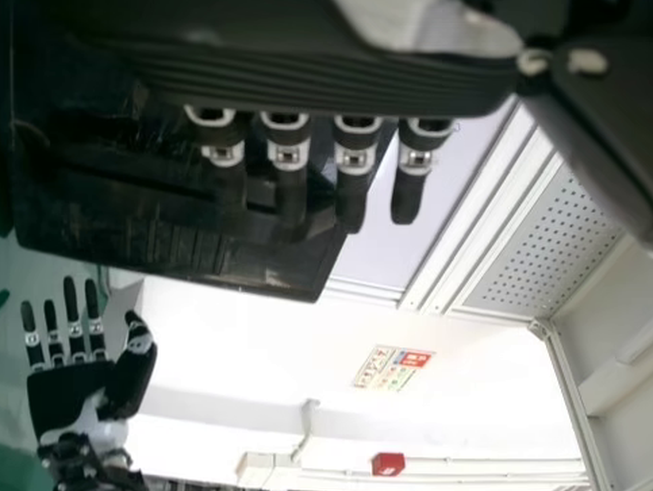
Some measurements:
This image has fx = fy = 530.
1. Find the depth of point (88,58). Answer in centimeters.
About 24.6 centimeters
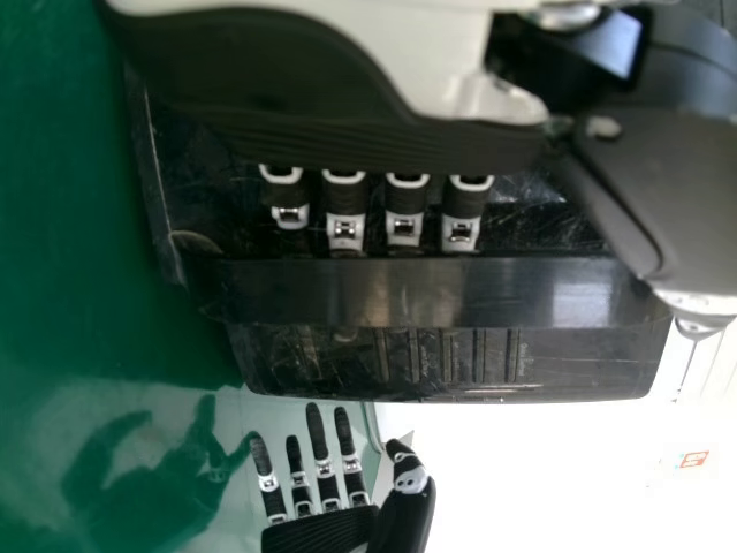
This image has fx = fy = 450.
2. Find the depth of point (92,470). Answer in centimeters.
About 14.5 centimeters
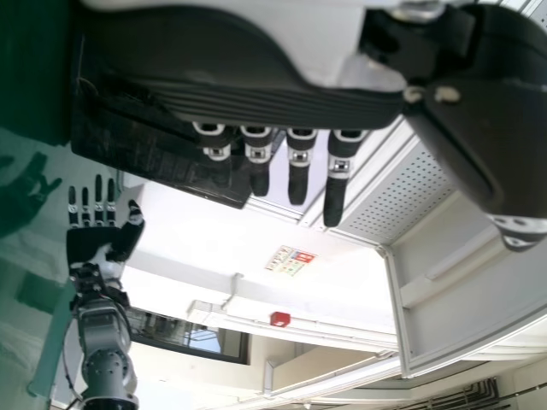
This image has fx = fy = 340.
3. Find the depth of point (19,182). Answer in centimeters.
About 25.7 centimeters
